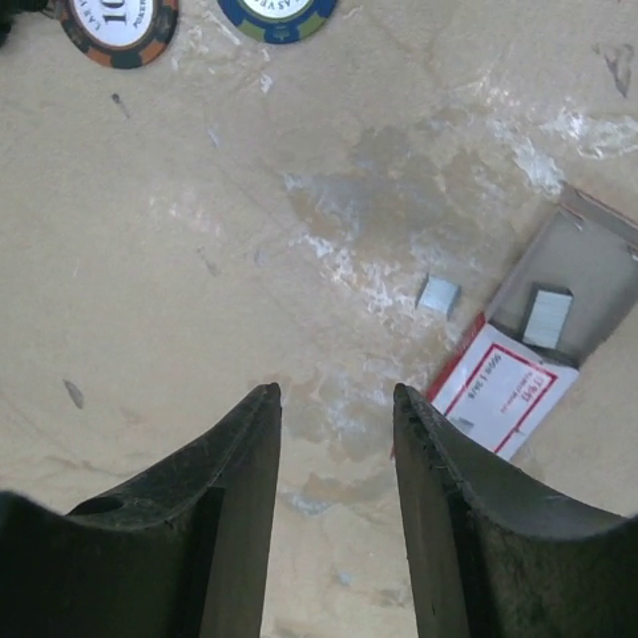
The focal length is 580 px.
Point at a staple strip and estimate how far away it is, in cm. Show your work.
Pixel: (549, 320)
Opposite edges: (538, 346), (555, 291)
Size in pixels = √((555 - 538)² + (346 - 291)²) = 58 px
Physical size ≈ 2.0 cm
Distance from the camera = focal length · physical size / size in pixels = 580 · 2.0 / 58 = 20.0 cm
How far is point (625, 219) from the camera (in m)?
0.19
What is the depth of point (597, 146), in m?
0.18
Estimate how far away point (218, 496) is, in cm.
7.8
